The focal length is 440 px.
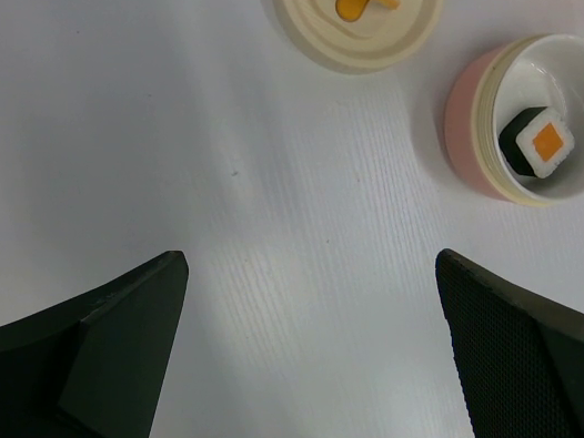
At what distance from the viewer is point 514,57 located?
261mm

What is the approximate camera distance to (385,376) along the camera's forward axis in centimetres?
32.7

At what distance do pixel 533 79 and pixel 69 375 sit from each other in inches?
13.34

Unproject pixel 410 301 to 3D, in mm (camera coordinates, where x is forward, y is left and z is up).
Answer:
(324, -89, -61)

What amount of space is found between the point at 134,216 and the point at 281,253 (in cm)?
9.7

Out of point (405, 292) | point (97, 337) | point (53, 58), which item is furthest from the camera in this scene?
point (405, 292)

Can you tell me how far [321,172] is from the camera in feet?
0.97

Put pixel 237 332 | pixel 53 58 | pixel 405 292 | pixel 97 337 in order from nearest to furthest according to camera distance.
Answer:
1. pixel 97 337
2. pixel 53 58
3. pixel 237 332
4. pixel 405 292

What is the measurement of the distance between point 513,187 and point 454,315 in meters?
0.18

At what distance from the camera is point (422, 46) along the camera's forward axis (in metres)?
0.30

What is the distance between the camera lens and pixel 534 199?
27.7 cm

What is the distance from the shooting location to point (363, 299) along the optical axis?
314mm

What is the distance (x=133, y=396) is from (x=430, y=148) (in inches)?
10.37

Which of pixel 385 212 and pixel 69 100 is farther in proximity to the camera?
pixel 385 212

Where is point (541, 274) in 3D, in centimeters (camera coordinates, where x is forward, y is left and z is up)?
(35.0, -20.5, -4.6)

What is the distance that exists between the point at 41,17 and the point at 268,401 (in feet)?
0.92

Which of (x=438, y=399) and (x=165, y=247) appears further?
(x=438, y=399)

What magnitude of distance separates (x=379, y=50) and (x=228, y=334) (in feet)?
0.70

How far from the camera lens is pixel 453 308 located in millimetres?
131

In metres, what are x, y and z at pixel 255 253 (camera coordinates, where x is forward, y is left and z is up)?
(0.291, 0.024, -0.023)

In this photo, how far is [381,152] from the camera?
30.3cm

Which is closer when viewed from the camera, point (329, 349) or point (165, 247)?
point (165, 247)

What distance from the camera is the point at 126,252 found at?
27.3 cm
